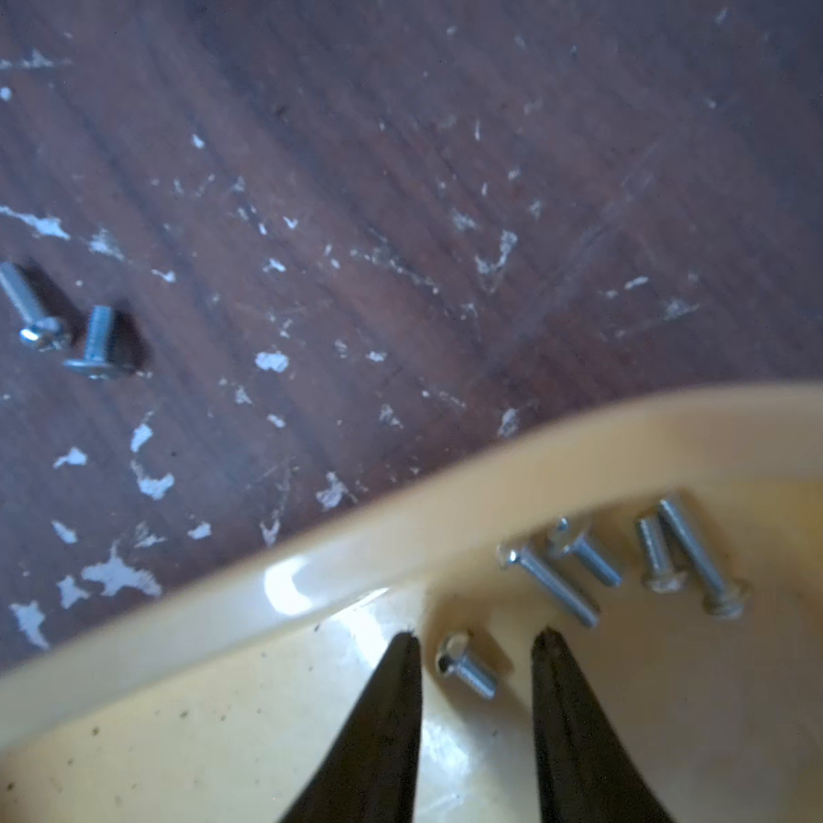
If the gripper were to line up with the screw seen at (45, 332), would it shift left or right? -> left
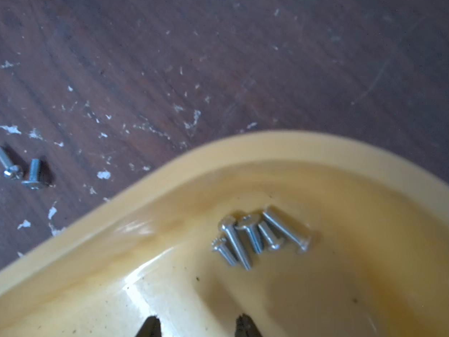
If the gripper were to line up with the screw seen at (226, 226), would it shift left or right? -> right
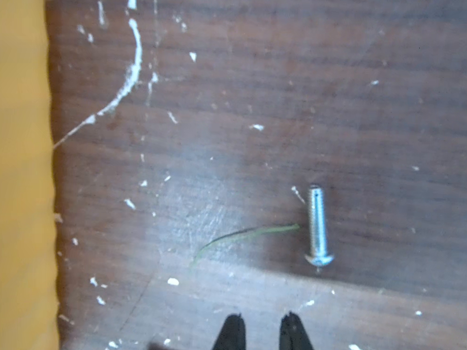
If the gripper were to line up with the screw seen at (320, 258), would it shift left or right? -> right
